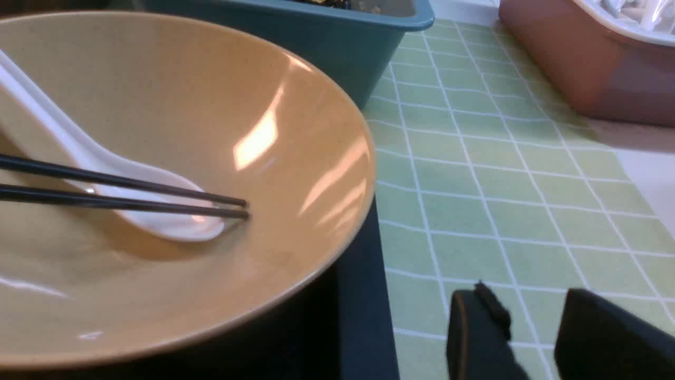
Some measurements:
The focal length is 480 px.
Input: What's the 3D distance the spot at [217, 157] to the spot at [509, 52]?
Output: 37.9 cm
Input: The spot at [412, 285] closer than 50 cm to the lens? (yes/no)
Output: Yes
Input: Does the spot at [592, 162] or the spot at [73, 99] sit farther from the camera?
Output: The spot at [592, 162]
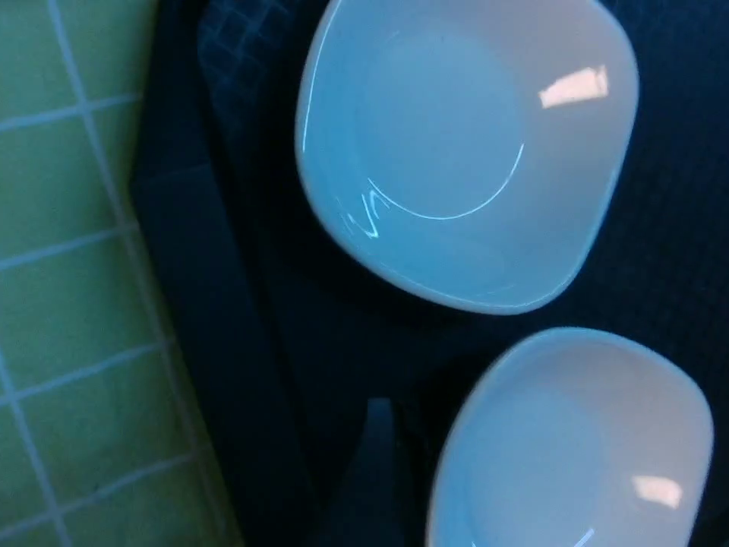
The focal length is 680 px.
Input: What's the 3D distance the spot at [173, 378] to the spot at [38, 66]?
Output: 10.9 cm
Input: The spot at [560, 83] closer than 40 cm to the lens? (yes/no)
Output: Yes
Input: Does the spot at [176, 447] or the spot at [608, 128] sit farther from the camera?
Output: The spot at [608, 128]
